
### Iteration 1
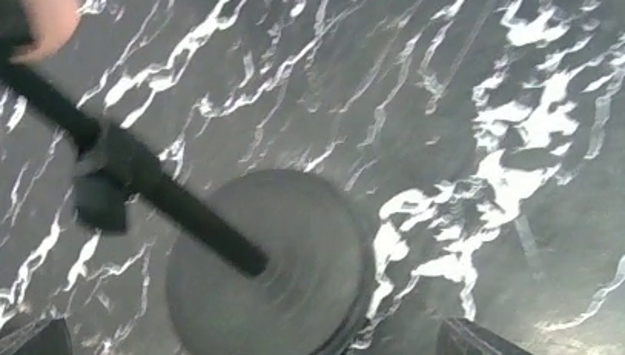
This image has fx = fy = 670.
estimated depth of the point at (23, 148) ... 457 mm

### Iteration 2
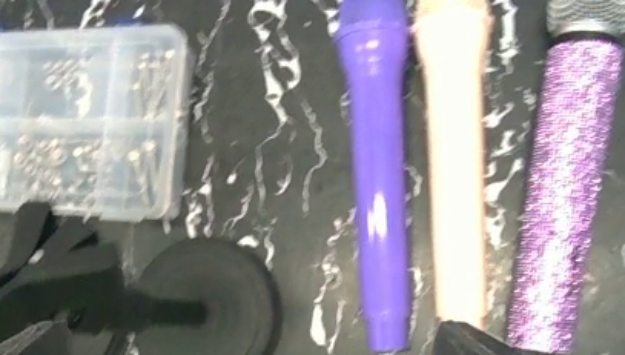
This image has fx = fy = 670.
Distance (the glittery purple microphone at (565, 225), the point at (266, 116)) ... 213 mm
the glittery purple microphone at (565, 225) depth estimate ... 391 mm
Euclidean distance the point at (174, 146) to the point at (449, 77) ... 185 mm
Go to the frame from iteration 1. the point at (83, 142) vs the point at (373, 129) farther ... The point at (373, 129)
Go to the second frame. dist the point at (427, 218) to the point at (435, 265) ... 37 mm
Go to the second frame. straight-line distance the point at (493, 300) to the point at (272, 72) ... 219 mm
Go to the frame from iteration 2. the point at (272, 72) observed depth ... 490 mm
